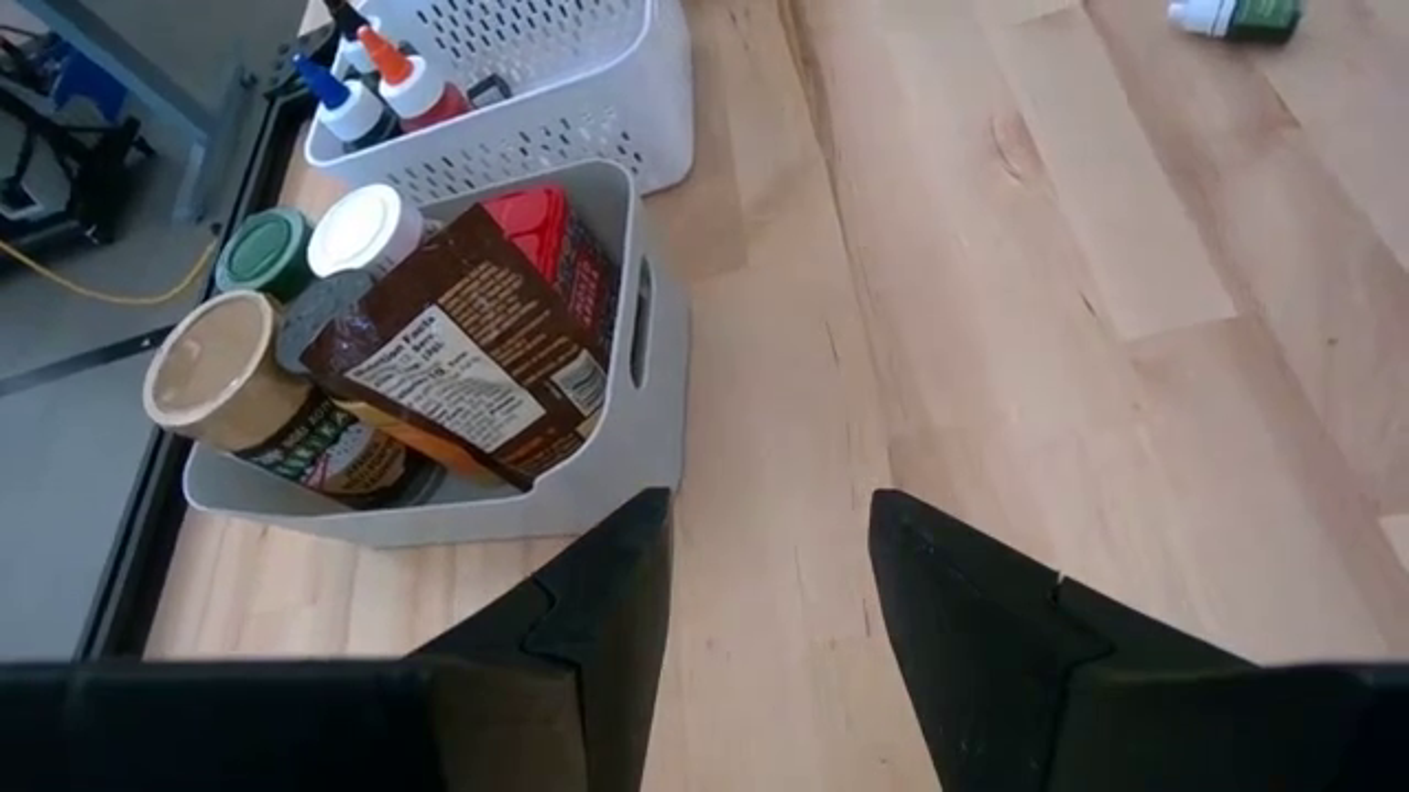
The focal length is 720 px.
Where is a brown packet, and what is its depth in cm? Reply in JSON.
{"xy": [463, 350], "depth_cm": 25.4}
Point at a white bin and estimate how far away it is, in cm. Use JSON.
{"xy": [628, 460], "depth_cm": 25.7}
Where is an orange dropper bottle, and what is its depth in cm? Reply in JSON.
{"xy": [419, 91], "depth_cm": 33.8}
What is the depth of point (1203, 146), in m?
0.294
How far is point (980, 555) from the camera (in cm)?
7.9
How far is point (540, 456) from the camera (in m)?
0.293
